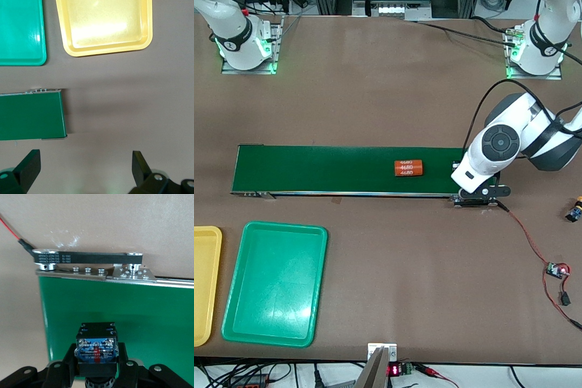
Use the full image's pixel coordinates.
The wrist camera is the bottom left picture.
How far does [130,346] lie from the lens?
0.626 feet

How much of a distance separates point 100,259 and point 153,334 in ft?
0.354

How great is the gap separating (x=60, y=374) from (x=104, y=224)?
0.184 metres

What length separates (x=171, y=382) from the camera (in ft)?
0.296

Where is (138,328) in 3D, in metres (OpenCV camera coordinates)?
(0.049, 0.045, 0.181)

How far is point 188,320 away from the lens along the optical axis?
16.8 cm

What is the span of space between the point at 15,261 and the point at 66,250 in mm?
84

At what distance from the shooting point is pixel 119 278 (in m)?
0.168

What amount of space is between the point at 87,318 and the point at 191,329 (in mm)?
121

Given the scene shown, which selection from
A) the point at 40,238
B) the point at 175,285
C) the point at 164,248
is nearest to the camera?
the point at 175,285

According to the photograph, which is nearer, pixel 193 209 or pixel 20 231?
pixel 193 209

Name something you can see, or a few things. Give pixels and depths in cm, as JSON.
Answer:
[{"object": "button", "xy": [97, 349], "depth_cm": 13.2}]

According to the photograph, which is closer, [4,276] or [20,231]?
[20,231]

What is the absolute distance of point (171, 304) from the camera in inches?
6.49

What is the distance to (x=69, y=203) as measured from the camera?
0.689 ft

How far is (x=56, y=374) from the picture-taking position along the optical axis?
105 millimetres

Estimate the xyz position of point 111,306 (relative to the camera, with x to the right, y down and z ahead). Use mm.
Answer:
(17, 18, 177)

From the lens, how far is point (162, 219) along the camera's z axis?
199 mm
